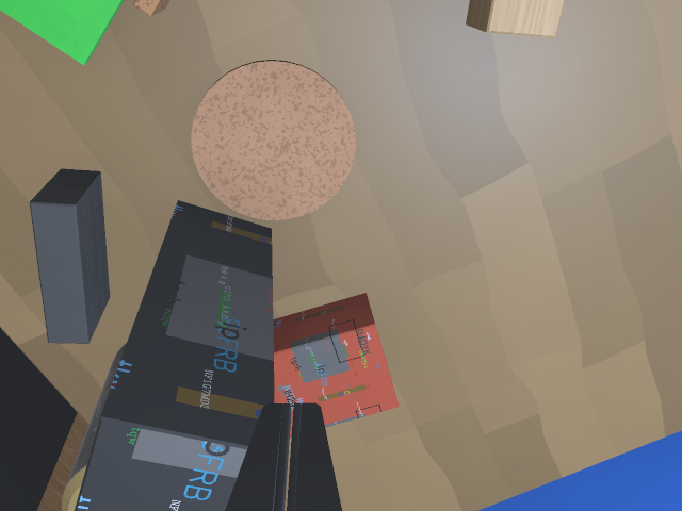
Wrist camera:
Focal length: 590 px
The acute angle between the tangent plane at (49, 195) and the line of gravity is 0°.
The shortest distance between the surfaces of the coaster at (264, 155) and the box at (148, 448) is 0.004 m.
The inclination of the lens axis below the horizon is 62°.
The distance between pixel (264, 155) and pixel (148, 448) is 0.180 m.
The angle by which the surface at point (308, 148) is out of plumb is 90°.
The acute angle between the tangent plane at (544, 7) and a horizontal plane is 0°.
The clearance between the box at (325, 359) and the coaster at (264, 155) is 0.064 m.
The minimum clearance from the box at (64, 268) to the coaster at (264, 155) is 0.050 m.
